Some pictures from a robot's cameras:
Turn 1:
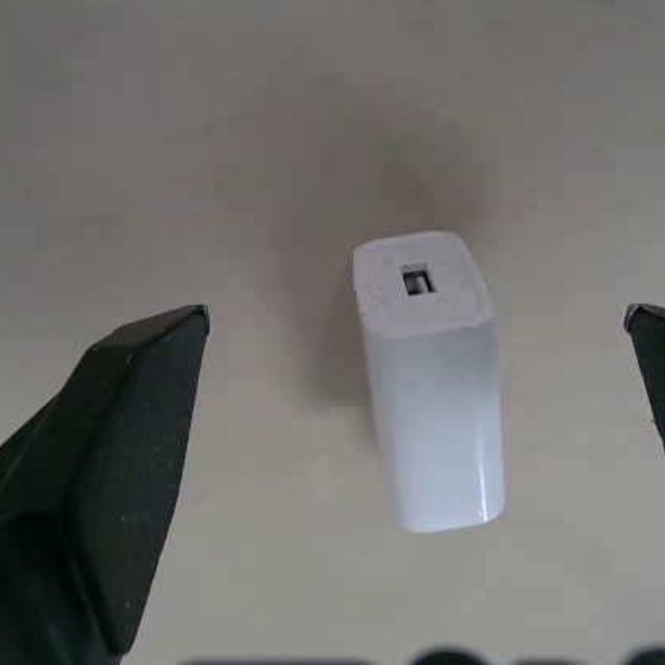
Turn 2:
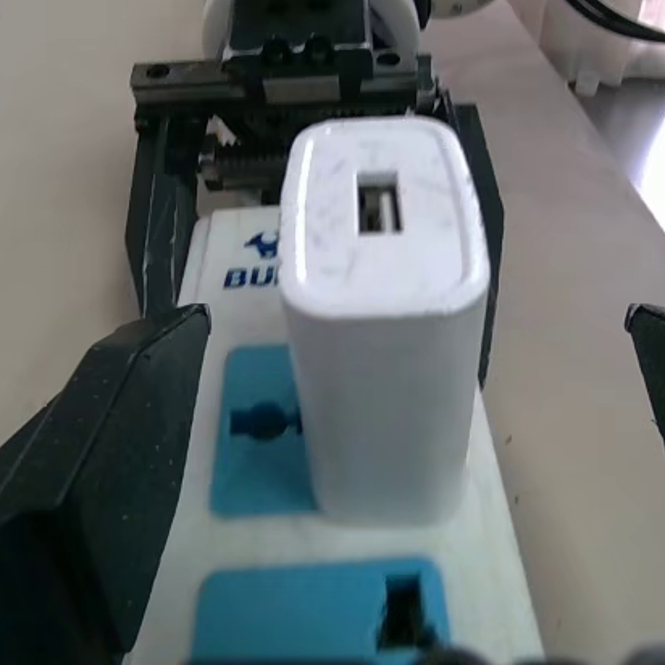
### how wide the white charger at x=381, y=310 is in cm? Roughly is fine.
3 centimeters

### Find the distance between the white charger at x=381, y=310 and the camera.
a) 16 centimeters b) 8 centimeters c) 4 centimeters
b

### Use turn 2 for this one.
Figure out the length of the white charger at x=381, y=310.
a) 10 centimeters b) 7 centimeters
b

